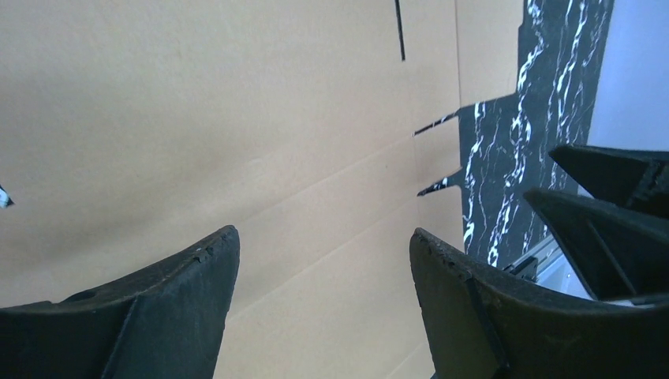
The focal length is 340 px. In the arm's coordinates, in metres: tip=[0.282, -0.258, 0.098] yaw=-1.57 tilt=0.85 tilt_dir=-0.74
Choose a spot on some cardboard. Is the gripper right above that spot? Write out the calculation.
Cardboard: at (203, 114)
Where the gripper would land: (244, 192)
Gap right in the image ≈ -0.021 m
Gap up in the image ≈ 0.047 m
Image right, in the arm's axes = (cos(yaw), sin(yaw)) = (cos(-1.57), sin(-1.57)) = (0.001, -1.000)
Image up, in the arm's axes = (-sin(yaw), cos(yaw)) = (1.000, 0.001)
Move = gap right × image right + gap up × image up = -0.021 × (0.001, -1.000) + 0.047 × (1.000, 0.001) = (0.047, 0.021) m
New position = tip + move = (0.282, -0.258) + (0.047, 0.021) = (0.329, -0.237) m
Distance to move = √(0.047² + 0.021²) = 0.051 m
Lined up (within 0.02 m)? 0.051 ≥ 0.02, so no
